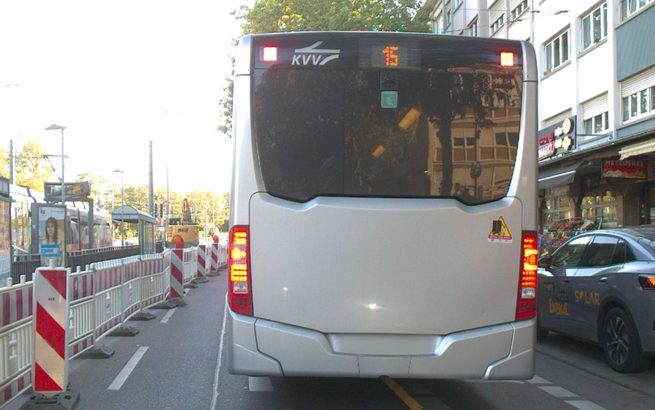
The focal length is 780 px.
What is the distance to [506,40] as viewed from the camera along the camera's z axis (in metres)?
6.30

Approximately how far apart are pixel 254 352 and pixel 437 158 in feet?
6.69

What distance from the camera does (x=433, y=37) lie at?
6268 millimetres

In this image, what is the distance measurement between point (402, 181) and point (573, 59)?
894 inches

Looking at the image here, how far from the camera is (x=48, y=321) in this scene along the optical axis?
261 inches

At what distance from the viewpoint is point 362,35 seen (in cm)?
611

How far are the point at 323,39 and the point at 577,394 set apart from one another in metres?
4.25

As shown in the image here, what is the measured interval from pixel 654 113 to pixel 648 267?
13.9 m

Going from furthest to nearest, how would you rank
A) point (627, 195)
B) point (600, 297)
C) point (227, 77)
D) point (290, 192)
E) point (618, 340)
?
point (227, 77) → point (627, 195) → point (600, 297) → point (618, 340) → point (290, 192)

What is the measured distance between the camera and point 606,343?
30.7ft

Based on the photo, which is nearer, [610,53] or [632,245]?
[632,245]

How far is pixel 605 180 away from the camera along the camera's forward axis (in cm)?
2426

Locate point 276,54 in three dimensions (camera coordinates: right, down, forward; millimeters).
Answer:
(-409, -1146, 6226)

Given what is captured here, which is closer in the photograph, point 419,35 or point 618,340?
point 419,35

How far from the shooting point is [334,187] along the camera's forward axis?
6.09m

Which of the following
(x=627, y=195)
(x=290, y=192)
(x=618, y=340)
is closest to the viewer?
(x=290, y=192)

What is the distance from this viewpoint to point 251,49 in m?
6.10

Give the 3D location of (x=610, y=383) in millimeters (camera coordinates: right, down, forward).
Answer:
(3049, 1835, 8382)

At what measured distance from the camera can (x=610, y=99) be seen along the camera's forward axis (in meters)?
23.3

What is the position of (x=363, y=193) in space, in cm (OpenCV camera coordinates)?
(28, -9, 612)

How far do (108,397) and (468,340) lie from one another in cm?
340

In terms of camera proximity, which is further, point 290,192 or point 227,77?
point 227,77

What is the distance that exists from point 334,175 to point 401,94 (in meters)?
0.81
